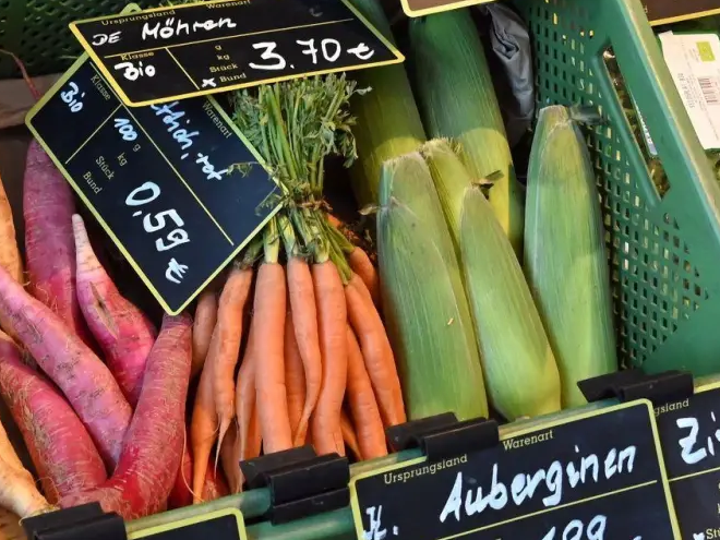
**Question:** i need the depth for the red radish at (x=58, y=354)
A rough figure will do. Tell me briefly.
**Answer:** 972 millimeters, roughly.

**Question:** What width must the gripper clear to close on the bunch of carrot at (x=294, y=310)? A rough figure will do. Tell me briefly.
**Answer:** 105 millimeters

